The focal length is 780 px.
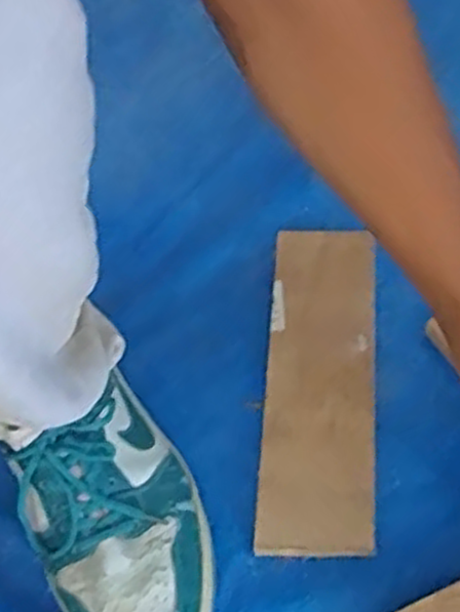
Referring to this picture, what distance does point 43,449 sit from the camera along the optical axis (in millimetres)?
466

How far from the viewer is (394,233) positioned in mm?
386

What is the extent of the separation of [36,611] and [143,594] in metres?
0.09

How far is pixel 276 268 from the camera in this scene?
24.12 inches

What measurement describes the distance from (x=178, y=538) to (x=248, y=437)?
98 mm

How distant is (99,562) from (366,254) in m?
0.31

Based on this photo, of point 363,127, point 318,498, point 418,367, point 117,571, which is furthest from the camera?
point 418,367

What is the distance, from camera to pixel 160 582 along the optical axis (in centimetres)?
46.0

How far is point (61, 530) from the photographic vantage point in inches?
18.52

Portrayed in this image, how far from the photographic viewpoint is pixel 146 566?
0.47 m

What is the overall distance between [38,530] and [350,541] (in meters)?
0.20

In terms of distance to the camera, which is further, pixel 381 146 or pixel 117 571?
pixel 117 571

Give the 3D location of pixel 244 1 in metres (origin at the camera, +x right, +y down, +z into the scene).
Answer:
(0.006, -0.127, 0.331)

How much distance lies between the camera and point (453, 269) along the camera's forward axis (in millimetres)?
386

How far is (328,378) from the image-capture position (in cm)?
54.9

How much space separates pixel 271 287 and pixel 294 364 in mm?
74

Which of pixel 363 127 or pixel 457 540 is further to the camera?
pixel 457 540

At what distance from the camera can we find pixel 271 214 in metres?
0.65

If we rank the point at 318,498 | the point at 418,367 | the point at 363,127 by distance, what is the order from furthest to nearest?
the point at 418,367 > the point at 318,498 > the point at 363,127

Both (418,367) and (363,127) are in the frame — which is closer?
(363,127)

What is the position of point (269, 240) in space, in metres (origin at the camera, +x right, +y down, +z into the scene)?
(0.033, -0.053, 0.636)

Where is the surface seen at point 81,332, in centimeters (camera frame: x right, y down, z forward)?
(-9.0, 1.6, 47.4)

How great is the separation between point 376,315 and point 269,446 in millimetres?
133
